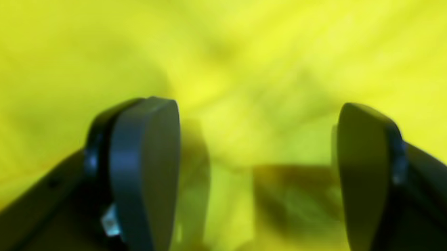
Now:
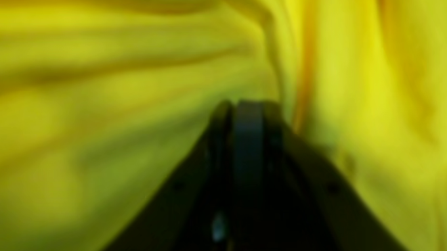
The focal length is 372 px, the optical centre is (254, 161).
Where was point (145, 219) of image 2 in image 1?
on the gripper
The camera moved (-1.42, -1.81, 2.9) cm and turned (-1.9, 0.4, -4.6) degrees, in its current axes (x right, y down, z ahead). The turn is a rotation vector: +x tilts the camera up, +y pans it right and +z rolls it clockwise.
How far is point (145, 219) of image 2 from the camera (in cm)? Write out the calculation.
Match in image 1: it moves with the camera, so can't triangulate
Estimated depth ≈ 7.5 cm
